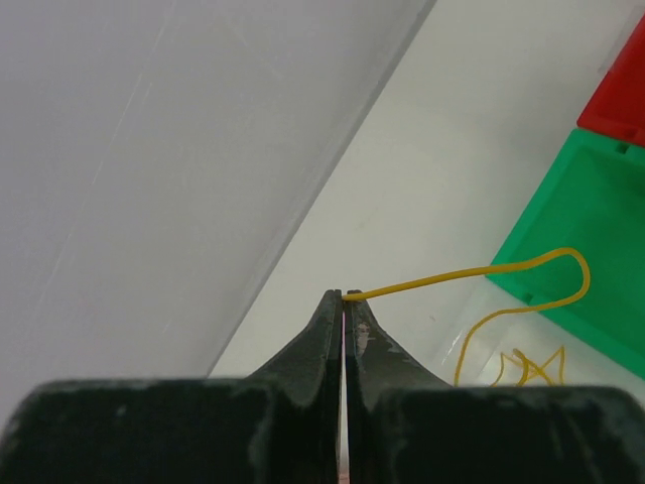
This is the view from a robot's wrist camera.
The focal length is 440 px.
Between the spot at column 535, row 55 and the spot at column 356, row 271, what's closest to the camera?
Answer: the spot at column 535, row 55
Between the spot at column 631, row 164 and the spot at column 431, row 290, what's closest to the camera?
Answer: the spot at column 631, row 164
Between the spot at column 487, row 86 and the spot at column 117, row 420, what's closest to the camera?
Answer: the spot at column 117, row 420
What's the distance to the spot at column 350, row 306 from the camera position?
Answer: 125 millimetres
